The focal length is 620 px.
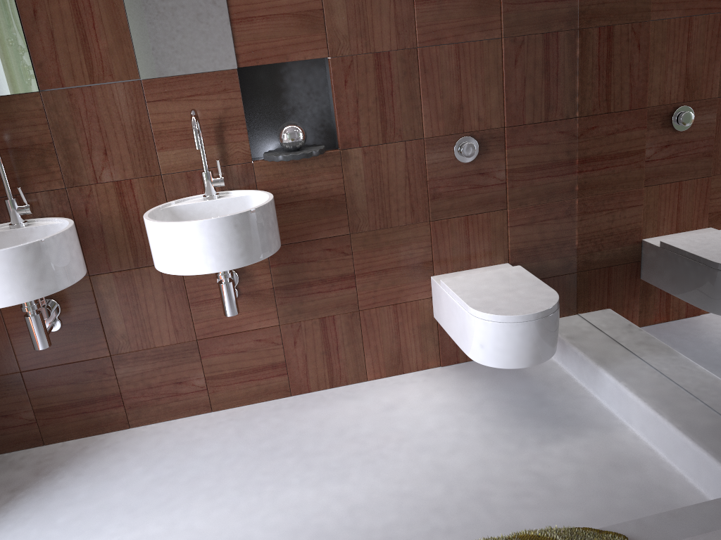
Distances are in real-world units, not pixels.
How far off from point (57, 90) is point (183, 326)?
3.00 ft

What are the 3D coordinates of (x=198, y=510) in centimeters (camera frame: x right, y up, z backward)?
(-50, -75, -193)

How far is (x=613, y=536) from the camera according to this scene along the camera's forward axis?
1053mm

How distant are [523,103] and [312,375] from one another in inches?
52.4

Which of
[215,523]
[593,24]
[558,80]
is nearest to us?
[215,523]

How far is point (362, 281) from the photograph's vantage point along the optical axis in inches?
95.7

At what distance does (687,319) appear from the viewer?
6.44 ft

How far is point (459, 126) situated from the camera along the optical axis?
2.32 m

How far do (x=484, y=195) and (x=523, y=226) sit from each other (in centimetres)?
21

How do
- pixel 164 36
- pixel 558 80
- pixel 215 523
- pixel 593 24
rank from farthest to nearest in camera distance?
1. pixel 558 80
2. pixel 593 24
3. pixel 164 36
4. pixel 215 523

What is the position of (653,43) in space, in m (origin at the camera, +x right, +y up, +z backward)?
(0.89, 0.69, -1.90)

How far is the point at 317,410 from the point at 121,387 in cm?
75

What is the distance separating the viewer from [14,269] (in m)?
1.77

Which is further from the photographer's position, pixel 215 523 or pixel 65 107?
pixel 65 107

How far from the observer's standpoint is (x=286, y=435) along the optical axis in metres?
2.27

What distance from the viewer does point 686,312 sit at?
1.96 m

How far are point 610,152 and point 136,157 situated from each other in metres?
1.65

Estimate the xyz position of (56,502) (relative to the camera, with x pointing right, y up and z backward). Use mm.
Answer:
(-995, -762, -2045)

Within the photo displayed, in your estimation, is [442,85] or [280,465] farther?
[442,85]

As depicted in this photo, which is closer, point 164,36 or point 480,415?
point 164,36

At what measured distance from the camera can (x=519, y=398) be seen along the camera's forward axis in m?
2.33

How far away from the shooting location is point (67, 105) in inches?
80.1

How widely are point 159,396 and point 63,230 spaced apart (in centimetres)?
81
